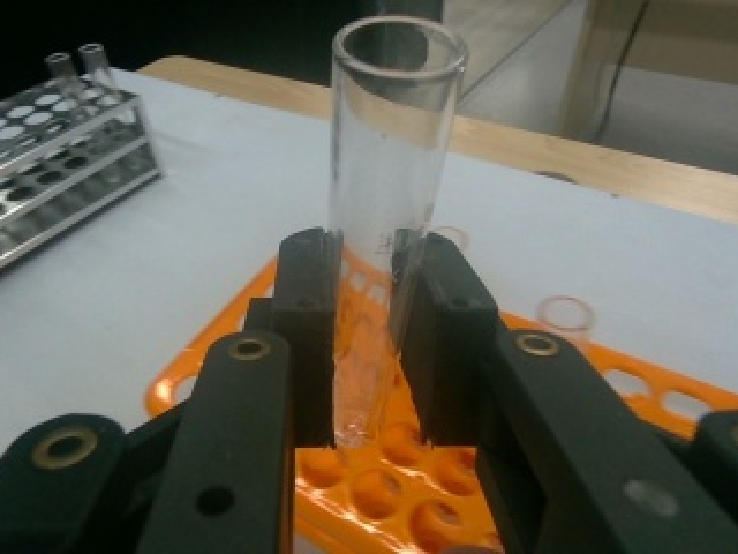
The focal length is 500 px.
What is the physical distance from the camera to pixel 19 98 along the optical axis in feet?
1.233

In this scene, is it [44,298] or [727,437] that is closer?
[727,437]

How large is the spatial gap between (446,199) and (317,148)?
13.3cm

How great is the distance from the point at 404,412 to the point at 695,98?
2.217 meters

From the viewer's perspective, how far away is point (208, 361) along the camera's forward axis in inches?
2.73

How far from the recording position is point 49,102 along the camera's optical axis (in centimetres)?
36.7

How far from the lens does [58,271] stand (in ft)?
1.106

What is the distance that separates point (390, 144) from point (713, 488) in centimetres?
5.6

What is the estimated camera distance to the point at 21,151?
31.6cm

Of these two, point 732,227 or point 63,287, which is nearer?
point 63,287

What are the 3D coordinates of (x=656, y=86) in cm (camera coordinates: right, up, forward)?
(109.9, 73.3, 201.8)

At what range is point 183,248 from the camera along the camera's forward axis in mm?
354

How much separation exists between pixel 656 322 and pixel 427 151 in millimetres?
281

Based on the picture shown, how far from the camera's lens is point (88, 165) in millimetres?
357

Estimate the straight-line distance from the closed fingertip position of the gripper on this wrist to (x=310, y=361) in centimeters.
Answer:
3.6

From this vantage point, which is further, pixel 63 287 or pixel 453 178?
pixel 453 178

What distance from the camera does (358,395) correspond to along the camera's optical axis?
9.5 cm

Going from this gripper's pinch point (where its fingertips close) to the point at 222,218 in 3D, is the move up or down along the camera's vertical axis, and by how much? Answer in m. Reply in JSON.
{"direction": "up", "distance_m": 0.052}

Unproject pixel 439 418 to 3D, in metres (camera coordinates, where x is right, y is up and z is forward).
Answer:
(0.011, -0.023, 0.084)

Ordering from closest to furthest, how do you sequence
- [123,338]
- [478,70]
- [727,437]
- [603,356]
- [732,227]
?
[727,437], [603,356], [123,338], [732,227], [478,70]

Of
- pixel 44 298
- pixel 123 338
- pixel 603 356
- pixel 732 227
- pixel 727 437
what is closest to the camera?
pixel 727 437

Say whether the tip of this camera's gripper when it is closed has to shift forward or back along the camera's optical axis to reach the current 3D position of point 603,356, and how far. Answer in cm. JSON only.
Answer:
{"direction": "forward", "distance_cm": 11.0}

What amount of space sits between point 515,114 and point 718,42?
0.741 m

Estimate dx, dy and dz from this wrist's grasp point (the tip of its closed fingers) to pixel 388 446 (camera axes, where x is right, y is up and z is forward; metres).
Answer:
(0.008, -0.058, 0.080)

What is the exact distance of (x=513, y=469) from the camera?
0.075 m

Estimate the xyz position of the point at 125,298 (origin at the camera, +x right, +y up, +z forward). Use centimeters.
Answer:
(-16.1, -1.5, 31.9)

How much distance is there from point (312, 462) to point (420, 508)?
43mm
